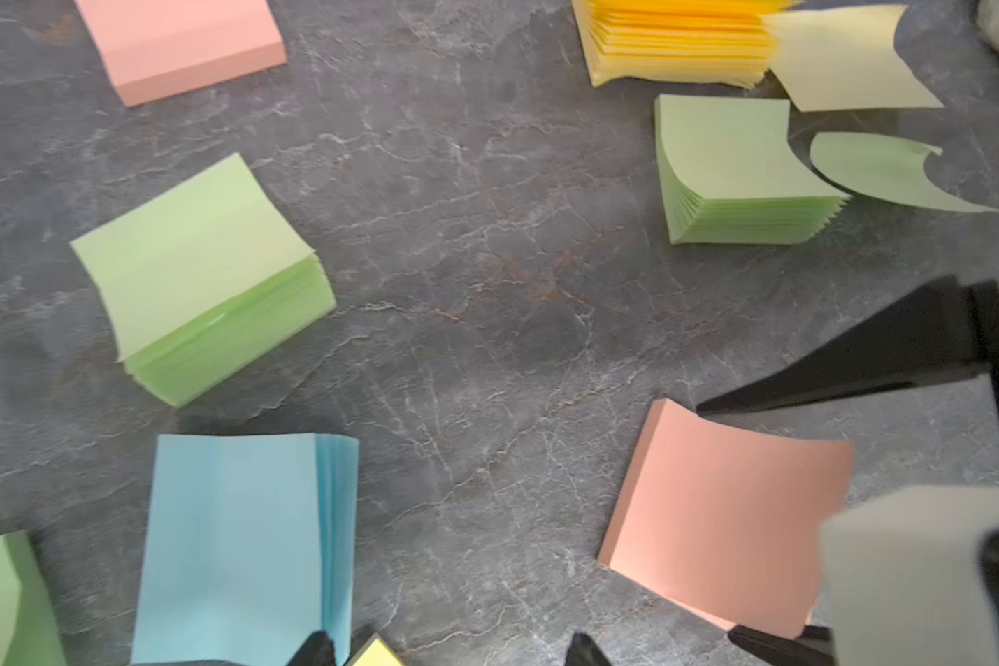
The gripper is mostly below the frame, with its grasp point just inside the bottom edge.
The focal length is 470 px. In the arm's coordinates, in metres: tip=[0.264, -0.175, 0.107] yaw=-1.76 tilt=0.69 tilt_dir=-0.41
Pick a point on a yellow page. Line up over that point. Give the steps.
Yellow page: at (841, 57)
Going straight down, the gripper lands at: (398, 576)
Error right in the image ≈ 0.256 m
Error up in the image ≈ 0.269 m
Image right, in the arm's axes = (cos(yaw), sin(yaw)) = (cos(-1.76), sin(-1.76)) = (-0.188, -0.982)
Image up, in the arm's axes = (-sin(yaw), cos(yaw)) = (0.982, -0.188)
Move = error right × image right + error up × image up = 0.256 × (-0.188, -0.982) + 0.269 × (0.982, -0.188) = (0.216, -0.302) m
Goal = tip + move = (0.264, -0.175) + (0.216, -0.302) = (0.480, -0.477) m
Distance to move = √(0.216² + (-0.302)²) = 0.371 m
Already lined up (within 0.02 m)? 0.371 ≥ 0.02, so no
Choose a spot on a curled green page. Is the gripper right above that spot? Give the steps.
Curled green page: at (879, 172)
Going straight down, the gripper lands at: (398, 576)
Error right in the image ≈ 0.272 m
Error up in the image ≈ 0.201 m
Image right, in the arm's axes = (cos(yaw), sin(yaw)) = (cos(-1.76), sin(-1.76)) = (-0.188, -0.982)
Image up, in the arm's axes = (-sin(yaw), cos(yaw)) = (0.982, -0.188)
Move = error right × image right + error up × image up = 0.272 × (-0.188, -0.982) + 0.201 × (0.982, -0.188) = (0.146, -0.305) m
Goal = tip + move = (0.264, -0.175) + (0.146, -0.305) = (0.410, -0.480) m
Distance to move = √(0.146² + (-0.305)²) = 0.338 m
Lined up (within 0.02 m)? 0.338 ≥ 0.02, so no
